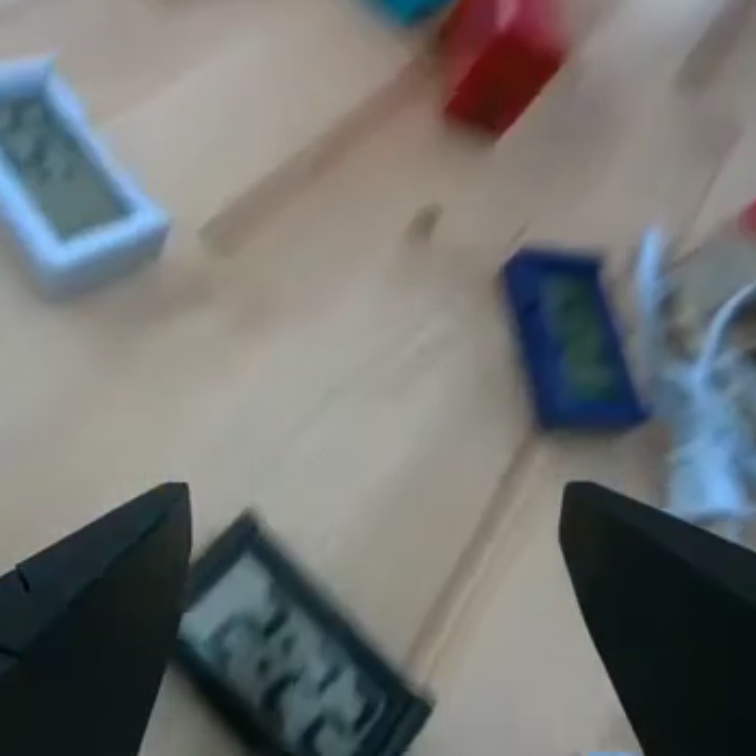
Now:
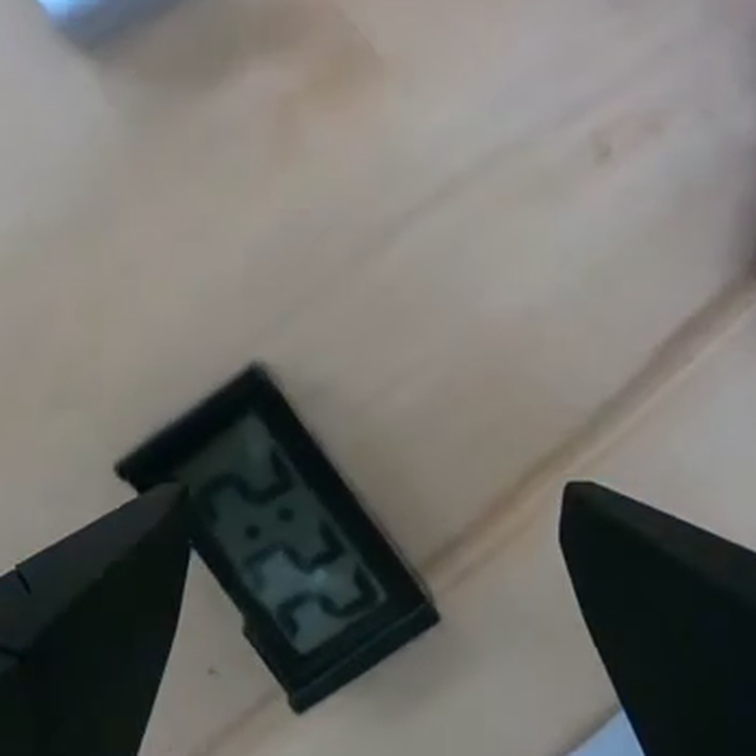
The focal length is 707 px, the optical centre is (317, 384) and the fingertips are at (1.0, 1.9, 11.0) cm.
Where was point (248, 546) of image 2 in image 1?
[263, 681]
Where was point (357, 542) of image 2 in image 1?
[352, 653]
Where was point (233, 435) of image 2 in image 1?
[235, 576]
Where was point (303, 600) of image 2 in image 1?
[318, 726]
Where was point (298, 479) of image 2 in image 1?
[293, 605]
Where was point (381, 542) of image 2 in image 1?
[368, 652]
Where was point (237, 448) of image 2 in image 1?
[240, 587]
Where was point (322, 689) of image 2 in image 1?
out of view
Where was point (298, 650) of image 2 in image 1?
out of view
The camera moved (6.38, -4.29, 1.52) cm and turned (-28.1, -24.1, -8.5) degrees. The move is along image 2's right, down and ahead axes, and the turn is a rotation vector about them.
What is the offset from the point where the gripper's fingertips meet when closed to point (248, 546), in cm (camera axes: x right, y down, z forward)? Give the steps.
In image 1: (263, 681)
Lens distortion: small
With the camera's turn undone = (263, 681) rotated by (28.1, 24.1, 8.5) degrees = (551, 332)
Shift in x = 551 - 248 = 303 px
Pixels from centre = 551 - 317 = 234 px
Depth = (focal length × move right - pixels from centre × move ahead) / shift = (707 × 6.38 - 234 × 1.52) / 303 = (4510.66 - 355.68) / 303 = 4154.98 / 303 = 13.7 cm
Right of the camera = (x - centre x) × depth / focal length = (248 - 317) × 13.7 / 707 = -1.3 cm
Down from the camera = (y - centre y) × depth / focal length = (546 - 384) × 13.7 / 707 = 3.1 cm
Offset = (right, down, depth) - fingertips = (-1.3, 3.1, 13.7) - (1.0, 1.9, 11.0) = (-2.3, 1.2, 2.7) cm
Between the fingers? no
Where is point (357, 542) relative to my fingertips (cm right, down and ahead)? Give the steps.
In image 1: (352, 653)
Lens distortion: small
With the camera's turn undone = (352, 653) rotated by (28.1, 24.1, 8.5) degrees = (651, 325)
Shift in x = 651 - 357 = 294 px
Pixels from centre = 651 - 317 = 334 px
Depth = (focal length × move right - pixels from centre × move ahead) / shift = (707 × 6.38 - 334 × 1.52) / 294 = (4510.66 - 507.68) / 294 = 4002.98 / 294 = 13.6 cm
Right of the camera = (x - centre x) × depth / focal length = (357 - 317) × 13.6 / 707 = 0.8 cm
Down from the camera = (y - centre y) × depth / focal length = (542 - 384) × 13.6 / 707 = 3.0 cm
Offset = (right, down, depth) - fingertips = (0.8, 3.0, 13.6) - (1.0, 1.9, 11.0) = (-0.2, 1.1, 2.6) cm
Between the fingers? no
